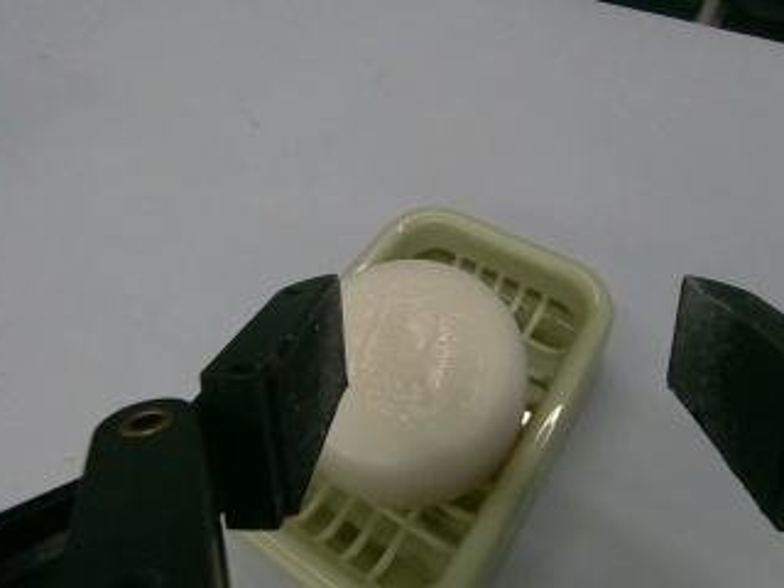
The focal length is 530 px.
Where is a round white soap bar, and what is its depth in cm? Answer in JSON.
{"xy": [425, 432], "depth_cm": 12.9}
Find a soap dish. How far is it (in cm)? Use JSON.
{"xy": [351, 545], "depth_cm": 14.5}
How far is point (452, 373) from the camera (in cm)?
13.6
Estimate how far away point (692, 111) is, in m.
0.267
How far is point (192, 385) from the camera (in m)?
0.194
